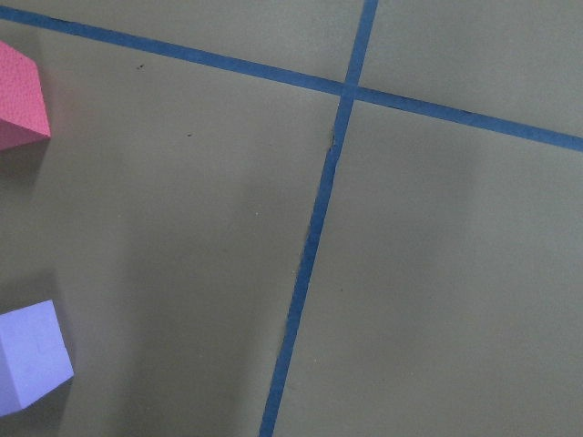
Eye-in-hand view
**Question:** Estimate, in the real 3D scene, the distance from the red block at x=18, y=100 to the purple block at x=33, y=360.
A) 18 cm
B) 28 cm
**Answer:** A) 18 cm

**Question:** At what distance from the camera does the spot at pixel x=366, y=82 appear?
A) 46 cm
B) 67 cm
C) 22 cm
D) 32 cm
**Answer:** D) 32 cm

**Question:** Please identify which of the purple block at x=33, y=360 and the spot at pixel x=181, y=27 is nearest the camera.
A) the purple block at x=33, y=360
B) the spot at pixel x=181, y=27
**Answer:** A) the purple block at x=33, y=360

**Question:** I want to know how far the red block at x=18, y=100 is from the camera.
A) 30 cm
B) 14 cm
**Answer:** A) 30 cm

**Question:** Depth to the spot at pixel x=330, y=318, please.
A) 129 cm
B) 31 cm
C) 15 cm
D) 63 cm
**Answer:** B) 31 cm

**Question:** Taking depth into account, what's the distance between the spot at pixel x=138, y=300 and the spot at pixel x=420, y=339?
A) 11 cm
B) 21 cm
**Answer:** B) 21 cm

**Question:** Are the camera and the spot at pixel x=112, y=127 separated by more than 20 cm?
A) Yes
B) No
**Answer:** A) Yes

